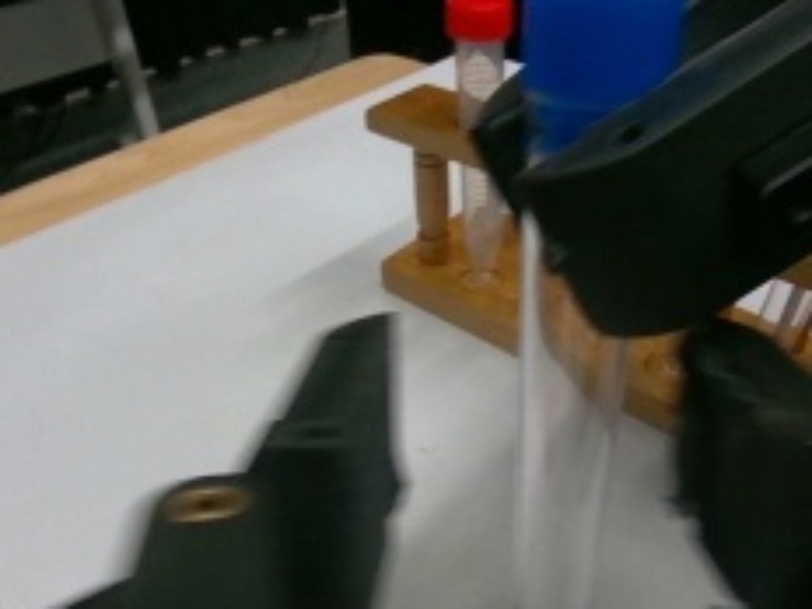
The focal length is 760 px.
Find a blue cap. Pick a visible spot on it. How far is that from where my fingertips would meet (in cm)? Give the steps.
Where the fingertips would meet: pixel (534, 401), depth ≈ 11.4 cm
Blue cap: pixel (600, 15), depth ≈ 7.3 cm
Ahead = object depth - fingertip depth = 7.3 - 11.4 = -4.1 cm
Right of the fingertips ≈ 0.3 cm
Down from the fingertips ≈ -4.0 cm
Distance = sqrt(ahead^2 + right^2 + down^2) = sqrt((-4.1)^2 + 0.3^2 + (-4.0)^2) = 5.7 cm
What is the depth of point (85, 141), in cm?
189.1
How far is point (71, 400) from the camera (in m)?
0.294
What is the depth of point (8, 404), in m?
0.293
